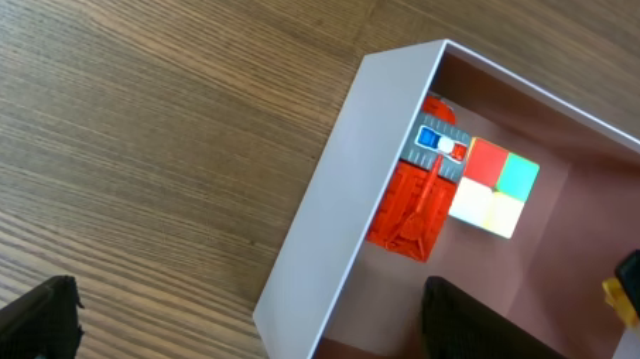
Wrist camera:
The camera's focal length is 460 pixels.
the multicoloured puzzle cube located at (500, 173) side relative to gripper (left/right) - Right.
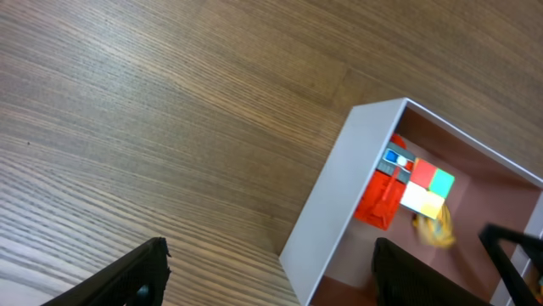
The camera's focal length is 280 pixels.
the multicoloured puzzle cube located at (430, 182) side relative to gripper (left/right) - Right.
